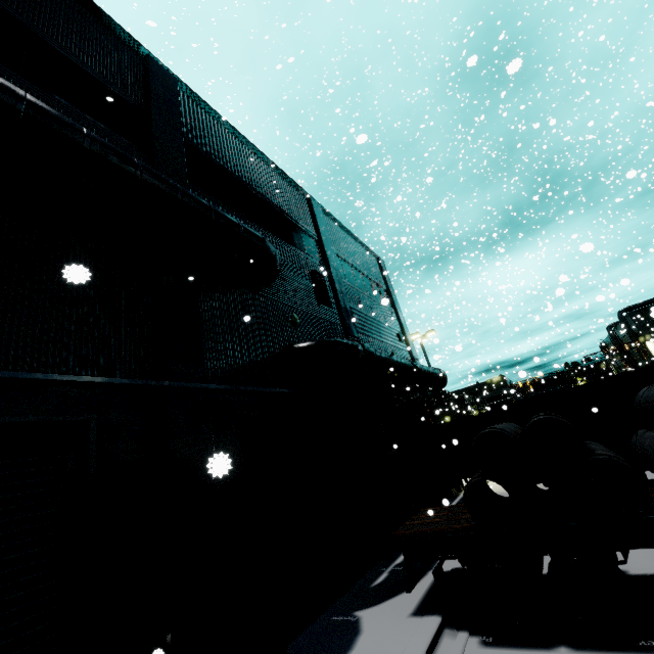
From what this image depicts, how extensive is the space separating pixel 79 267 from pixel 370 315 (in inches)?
606

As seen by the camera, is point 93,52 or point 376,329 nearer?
point 93,52

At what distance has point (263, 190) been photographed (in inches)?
494

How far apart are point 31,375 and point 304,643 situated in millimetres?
6674

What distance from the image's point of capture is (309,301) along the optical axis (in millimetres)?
12000

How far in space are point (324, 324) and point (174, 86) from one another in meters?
8.85

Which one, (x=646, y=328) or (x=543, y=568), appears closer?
(x=543, y=568)

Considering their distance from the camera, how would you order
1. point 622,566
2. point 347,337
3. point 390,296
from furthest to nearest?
point 390,296
point 347,337
point 622,566

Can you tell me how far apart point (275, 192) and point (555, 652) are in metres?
14.5

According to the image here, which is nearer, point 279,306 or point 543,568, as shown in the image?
point 543,568

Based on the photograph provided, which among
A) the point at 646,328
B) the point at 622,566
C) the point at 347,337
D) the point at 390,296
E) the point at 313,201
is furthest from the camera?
the point at 646,328

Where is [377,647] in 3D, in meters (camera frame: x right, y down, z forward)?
(0.85, 5.39, 5.50)

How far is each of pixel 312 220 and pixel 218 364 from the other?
33.9 ft

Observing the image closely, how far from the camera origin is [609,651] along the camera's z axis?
178 inches

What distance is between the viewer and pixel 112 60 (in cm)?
844

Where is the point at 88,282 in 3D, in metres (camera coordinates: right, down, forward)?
(-4.11, -0.77, 5.63)

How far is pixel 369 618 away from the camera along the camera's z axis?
6.49 metres

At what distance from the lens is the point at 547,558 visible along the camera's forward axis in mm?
7766

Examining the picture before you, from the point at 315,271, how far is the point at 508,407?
348 inches

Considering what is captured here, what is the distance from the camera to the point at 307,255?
13.5 m

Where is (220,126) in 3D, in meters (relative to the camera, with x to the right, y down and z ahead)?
(-3.85, -7.24, 11.79)

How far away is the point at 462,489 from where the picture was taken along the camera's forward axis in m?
17.2

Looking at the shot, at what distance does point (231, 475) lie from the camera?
6422mm
